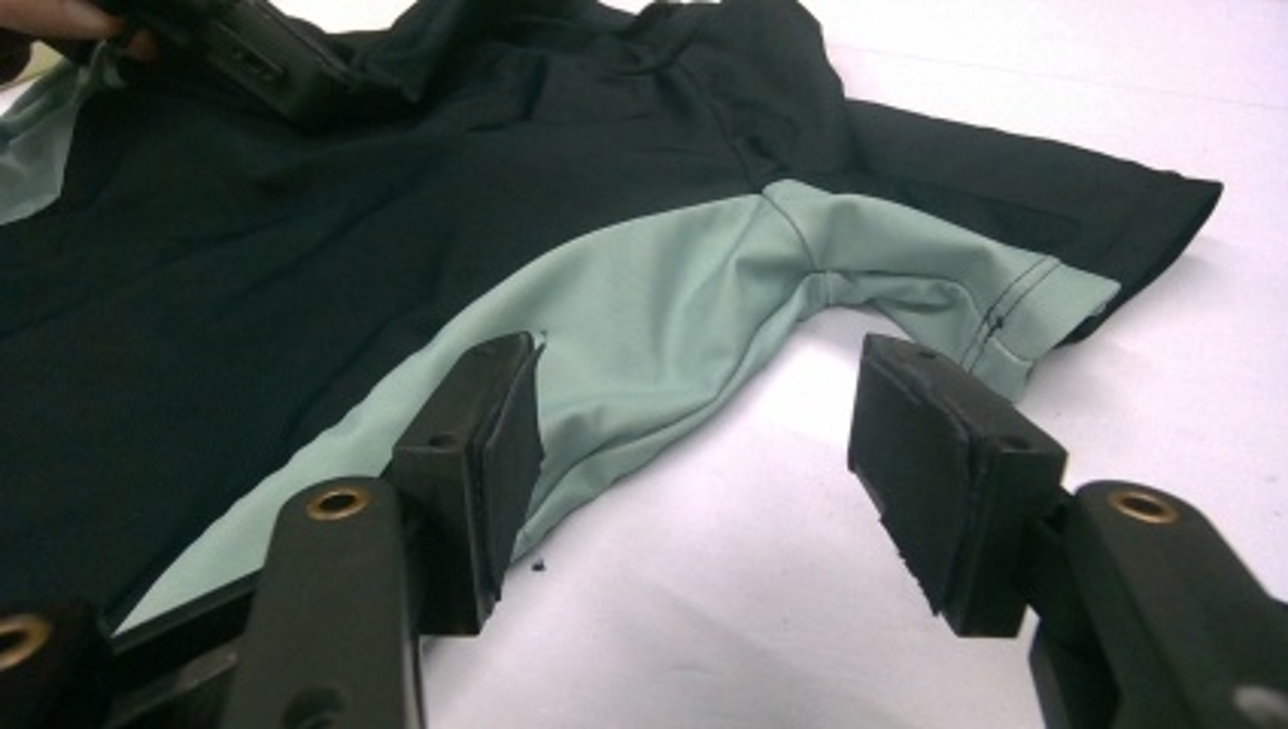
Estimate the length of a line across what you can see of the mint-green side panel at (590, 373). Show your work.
Real size ~ 5.9 cm
Endpoints: (550, 249), (624, 474)
Size in pixels = sqrt((624 - 550)**2 + (474 - 249)**2) = 237 px
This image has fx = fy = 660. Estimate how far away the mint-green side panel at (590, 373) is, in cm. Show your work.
Depth = focal length * real size / size in pixels = 660 * 5.9 / 237 = 16.4 cm
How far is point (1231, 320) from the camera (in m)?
0.18
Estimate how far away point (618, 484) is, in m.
0.16
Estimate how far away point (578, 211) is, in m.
0.20
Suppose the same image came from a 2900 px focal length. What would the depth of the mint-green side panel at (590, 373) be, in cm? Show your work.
Depth = focal length * real size / size in pixels = 2900 * 5.9 / 237 = 72.2 cm
